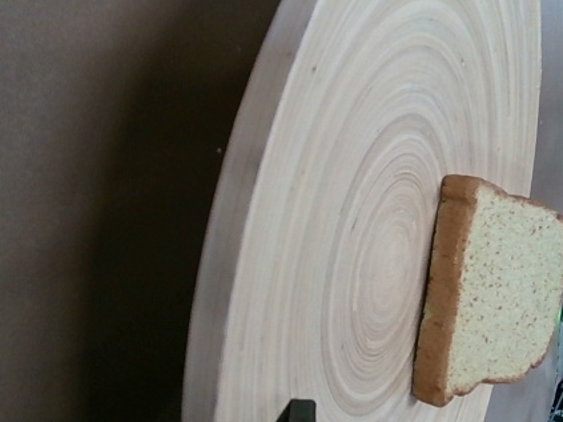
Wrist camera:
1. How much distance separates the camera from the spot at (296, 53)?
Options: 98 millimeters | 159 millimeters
98 millimeters
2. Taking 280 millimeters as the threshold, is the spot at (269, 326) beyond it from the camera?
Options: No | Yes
No
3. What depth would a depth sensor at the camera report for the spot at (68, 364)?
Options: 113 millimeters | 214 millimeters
113 millimeters
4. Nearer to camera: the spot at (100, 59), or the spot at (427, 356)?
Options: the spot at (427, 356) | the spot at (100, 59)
the spot at (100, 59)
